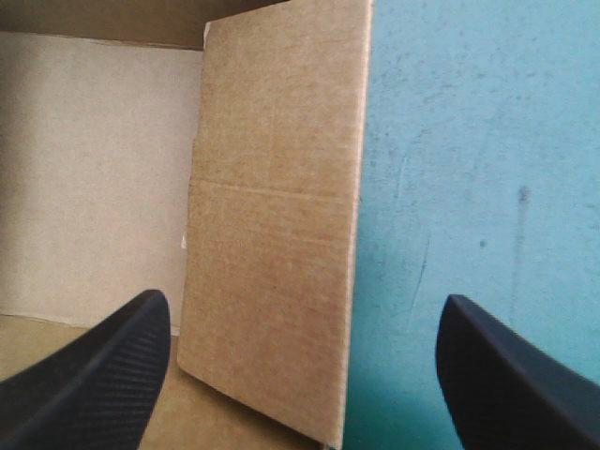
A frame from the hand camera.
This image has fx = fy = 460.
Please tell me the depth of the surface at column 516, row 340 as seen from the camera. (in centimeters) 9.5
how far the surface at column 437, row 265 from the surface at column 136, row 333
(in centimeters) 21.4
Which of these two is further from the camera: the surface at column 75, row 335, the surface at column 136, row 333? surface at column 75, row 335
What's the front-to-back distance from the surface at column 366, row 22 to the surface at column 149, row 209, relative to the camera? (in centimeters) 12.2
